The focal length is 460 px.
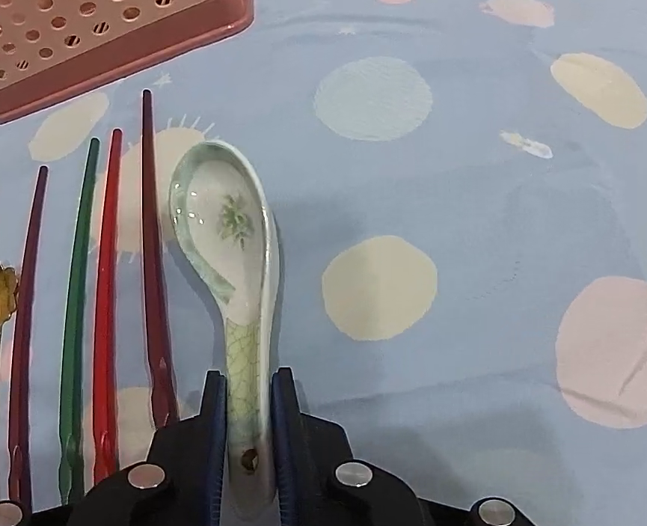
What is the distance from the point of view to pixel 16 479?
0.121m

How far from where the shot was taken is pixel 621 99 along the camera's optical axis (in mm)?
160

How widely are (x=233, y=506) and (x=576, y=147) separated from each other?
0.165 meters

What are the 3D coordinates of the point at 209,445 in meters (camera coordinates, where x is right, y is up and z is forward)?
(-0.021, -0.036, 0.083)

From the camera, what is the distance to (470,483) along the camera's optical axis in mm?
107

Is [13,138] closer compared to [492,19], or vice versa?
[492,19]

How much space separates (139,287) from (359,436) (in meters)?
0.091

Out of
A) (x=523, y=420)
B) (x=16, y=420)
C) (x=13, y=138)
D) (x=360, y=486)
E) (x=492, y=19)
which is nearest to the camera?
(x=360, y=486)

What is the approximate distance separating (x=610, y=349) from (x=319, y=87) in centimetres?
14.7

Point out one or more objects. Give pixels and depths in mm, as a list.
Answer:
- ceramic spoon (230,234): 149 mm

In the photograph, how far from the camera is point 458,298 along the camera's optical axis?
0.132 meters

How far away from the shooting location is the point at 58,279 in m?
0.163

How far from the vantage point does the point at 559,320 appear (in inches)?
4.82

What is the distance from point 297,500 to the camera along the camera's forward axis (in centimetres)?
7.2

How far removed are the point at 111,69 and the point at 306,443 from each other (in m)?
0.228

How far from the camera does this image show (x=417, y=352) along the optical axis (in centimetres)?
12.7

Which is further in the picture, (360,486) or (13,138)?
(13,138)

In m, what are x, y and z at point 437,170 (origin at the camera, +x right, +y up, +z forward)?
(0.040, 0.031, 0.155)
